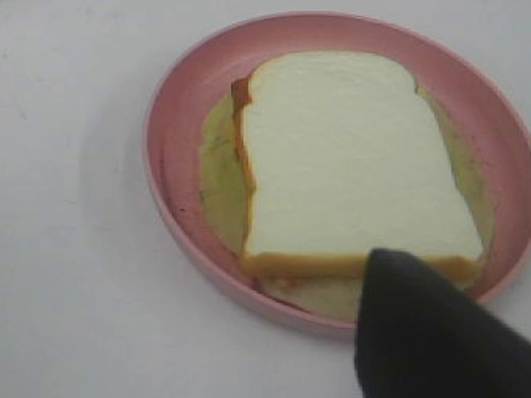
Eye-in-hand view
**Question:** What's the remaining forward stroke to the sandwich at (352, 164)? (in centimetres)
**Answer:** ~24 centimeters

**Question:** In this wrist-cam shot, is the pink plate at (180, 159) on the left or the right side of the fingers?
**Answer:** right

**Question:** Which way is the sandwich at (352, 164) from the fingertips, left or right, and how far? (in centimetres)
**Answer:** right: 10 centimeters

**Question:** how far ahead of the gripper tips is the pink plate at (180, 159) along its axis
(in centimetres)
**Answer:** ~30 centimeters

